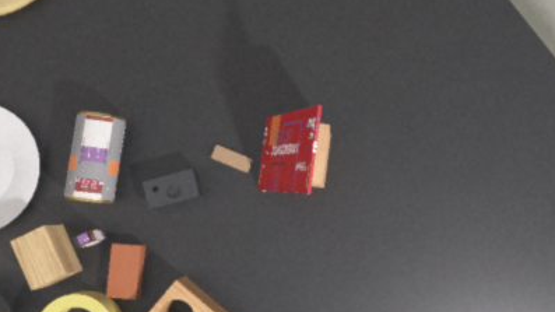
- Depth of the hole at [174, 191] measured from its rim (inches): 0.3
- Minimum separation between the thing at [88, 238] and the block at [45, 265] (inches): 1.1
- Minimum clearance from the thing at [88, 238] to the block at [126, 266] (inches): 0.6
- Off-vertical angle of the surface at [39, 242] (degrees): 90
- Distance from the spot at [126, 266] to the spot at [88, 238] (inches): 2.8
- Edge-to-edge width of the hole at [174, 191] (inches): 0.8
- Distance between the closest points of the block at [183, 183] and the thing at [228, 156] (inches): 1.0
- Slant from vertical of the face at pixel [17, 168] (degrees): 72
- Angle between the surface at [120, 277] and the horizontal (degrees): 0
